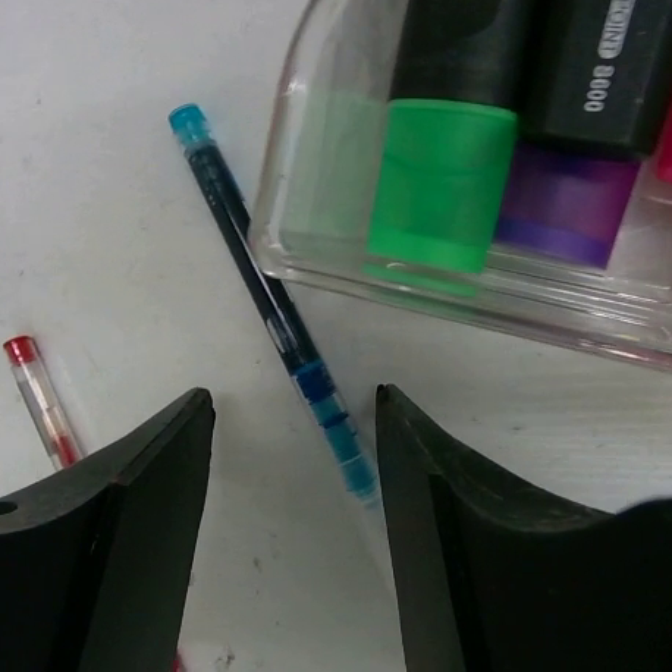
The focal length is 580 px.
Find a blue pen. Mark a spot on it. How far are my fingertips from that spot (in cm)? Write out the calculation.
Where the fingertips would meet: at (293, 399), depth ≈ 14.9 cm
Blue pen: at (297, 348), depth ≈ 15.4 cm
Forward = object depth - fingertip depth = 15.4 - 14.9 = 0.5 cm
Right of the fingertips ≈ 0.1 cm
Down from the fingertips ≈ -1.3 cm
Distance = √(forward² + right² + down²) = √(0.5² + 0.1² + (-1.3)²) = 1.4 cm
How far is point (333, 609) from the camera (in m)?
0.162
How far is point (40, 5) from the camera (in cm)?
17.0
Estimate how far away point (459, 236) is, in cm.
11.6
